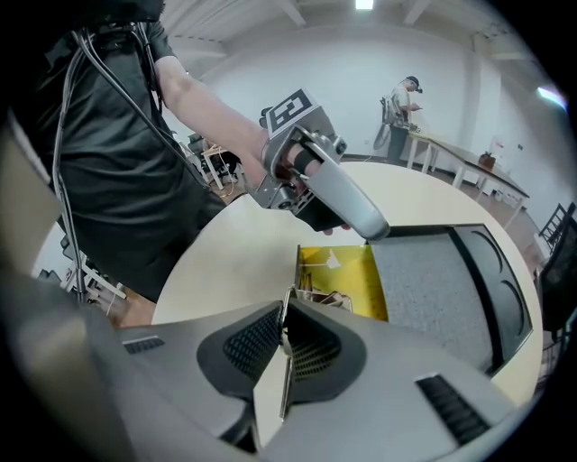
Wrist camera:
The distance of the point at x=334, y=265 from the yellow tray at x=347, y=276 is about 25 millimeters.
The camera is separated from the yellow tray at x=347, y=276 by 189 millimeters.
When the point at x=199, y=153 and the point at x=334, y=265 are compared by camera distance, the farther is the point at x=199, y=153.
Of the point at x=373, y=169 and the point at x=397, y=230, the more distant from the viewpoint is the point at x=373, y=169.
The point at x=210, y=161 sits 2059 millimeters from the camera.
